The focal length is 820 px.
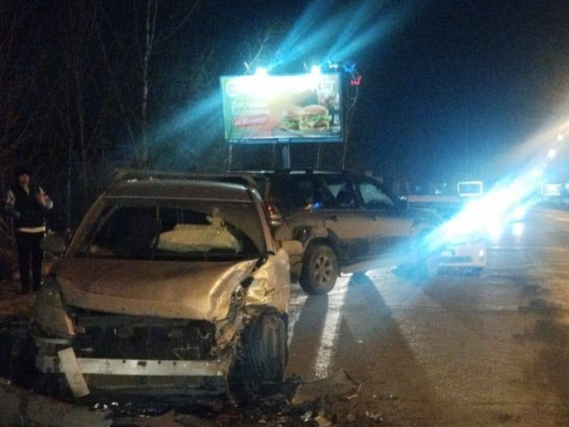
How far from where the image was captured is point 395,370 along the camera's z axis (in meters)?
7.82

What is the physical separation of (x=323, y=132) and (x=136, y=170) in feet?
67.2

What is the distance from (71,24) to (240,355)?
1329cm

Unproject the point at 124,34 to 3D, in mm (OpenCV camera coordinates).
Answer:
(-3795, -4239, 19260)

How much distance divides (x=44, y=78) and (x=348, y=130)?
2242 centimetres

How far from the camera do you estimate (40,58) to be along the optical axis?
15.6 meters

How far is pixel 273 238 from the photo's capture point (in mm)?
7437

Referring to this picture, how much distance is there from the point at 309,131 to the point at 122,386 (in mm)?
23088

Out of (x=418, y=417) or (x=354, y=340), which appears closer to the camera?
(x=418, y=417)

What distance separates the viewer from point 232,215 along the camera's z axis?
24.3 ft

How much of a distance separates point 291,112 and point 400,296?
16.2 metres

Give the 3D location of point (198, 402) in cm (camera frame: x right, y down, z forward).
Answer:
(-62, 134, 580)

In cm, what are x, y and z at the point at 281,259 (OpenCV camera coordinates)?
(-3, 42, 749)

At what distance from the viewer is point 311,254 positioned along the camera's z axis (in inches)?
483

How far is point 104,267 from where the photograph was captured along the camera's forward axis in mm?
6172

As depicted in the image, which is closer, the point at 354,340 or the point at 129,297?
the point at 129,297

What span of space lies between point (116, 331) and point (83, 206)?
14.9 meters

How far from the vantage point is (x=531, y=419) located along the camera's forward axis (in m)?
6.30

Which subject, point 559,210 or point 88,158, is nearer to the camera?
point 88,158

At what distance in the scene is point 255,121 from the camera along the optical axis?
90.4 feet

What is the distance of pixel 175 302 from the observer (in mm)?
5661

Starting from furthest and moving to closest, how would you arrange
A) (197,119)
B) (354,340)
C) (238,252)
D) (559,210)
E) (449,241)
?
1. (559,210)
2. (197,119)
3. (449,241)
4. (354,340)
5. (238,252)

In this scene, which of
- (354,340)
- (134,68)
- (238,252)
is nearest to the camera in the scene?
(238,252)
